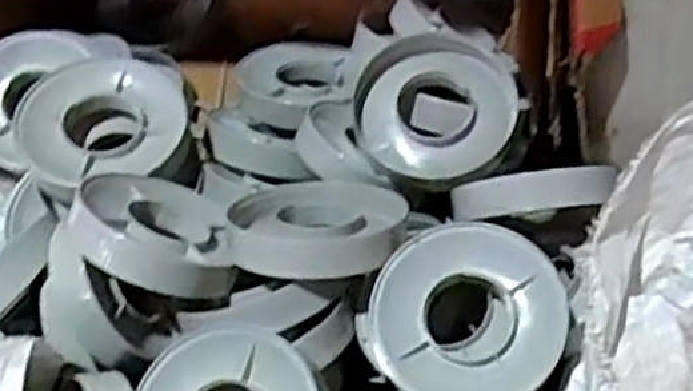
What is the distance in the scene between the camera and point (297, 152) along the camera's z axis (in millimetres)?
969

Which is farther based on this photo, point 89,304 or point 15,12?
point 15,12

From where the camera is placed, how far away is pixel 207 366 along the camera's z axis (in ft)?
2.411

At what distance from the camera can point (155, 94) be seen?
966 mm

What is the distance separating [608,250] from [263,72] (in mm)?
547

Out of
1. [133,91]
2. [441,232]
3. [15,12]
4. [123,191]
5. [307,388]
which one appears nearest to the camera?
[307,388]

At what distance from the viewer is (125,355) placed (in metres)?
0.792

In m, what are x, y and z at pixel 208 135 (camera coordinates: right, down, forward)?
(-0.146, -0.064, 1.007)

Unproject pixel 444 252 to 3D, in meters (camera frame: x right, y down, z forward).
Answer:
(0.083, 0.048, 0.774)

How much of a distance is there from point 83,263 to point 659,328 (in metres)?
0.468

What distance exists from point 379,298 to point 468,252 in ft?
0.277

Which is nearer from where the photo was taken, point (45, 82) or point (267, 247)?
point (267, 247)

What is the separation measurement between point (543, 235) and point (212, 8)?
58.7 cm

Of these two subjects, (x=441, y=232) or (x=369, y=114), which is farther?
(x=369, y=114)

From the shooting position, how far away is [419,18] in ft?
3.288

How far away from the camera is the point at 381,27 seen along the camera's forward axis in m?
1.091

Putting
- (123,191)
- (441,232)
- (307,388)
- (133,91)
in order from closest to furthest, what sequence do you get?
1. (307,388)
2. (441,232)
3. (123,191)
4. (133,91)

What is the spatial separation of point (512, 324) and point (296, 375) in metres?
0.179

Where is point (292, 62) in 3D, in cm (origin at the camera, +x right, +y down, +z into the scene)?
(-6.5, -16.3, 114.5)

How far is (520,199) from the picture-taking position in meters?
0.810

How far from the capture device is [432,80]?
3.104ft

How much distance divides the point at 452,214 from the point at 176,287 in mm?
284

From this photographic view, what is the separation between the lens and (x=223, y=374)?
0.731 m
